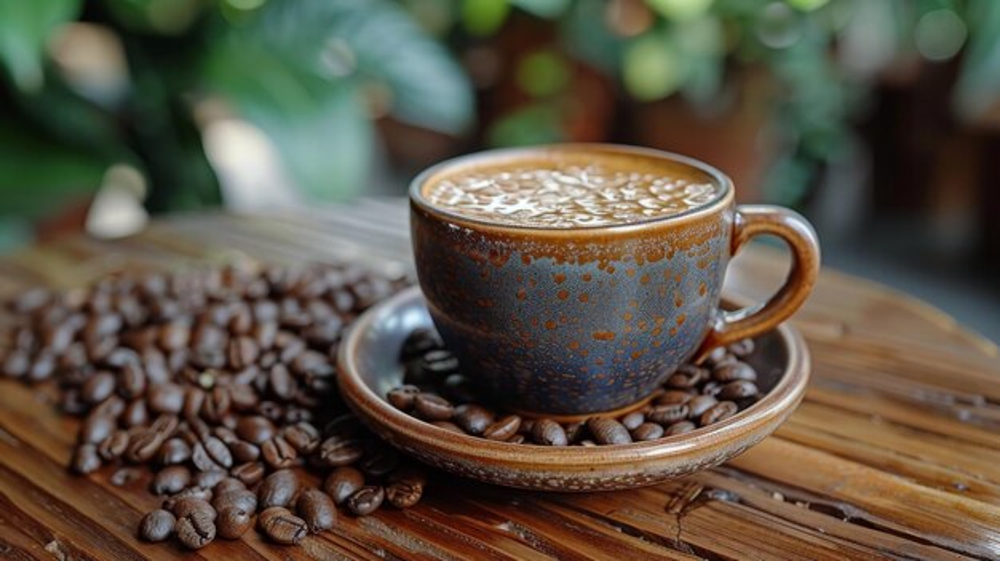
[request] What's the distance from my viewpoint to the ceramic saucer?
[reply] around 37 centimeters
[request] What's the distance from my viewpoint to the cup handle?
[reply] around 42 centimeters
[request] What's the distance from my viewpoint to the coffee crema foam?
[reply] around 42 centimeters
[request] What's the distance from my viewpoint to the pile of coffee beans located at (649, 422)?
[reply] around 40 centimeters
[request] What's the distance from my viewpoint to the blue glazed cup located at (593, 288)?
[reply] around 38 centimeters
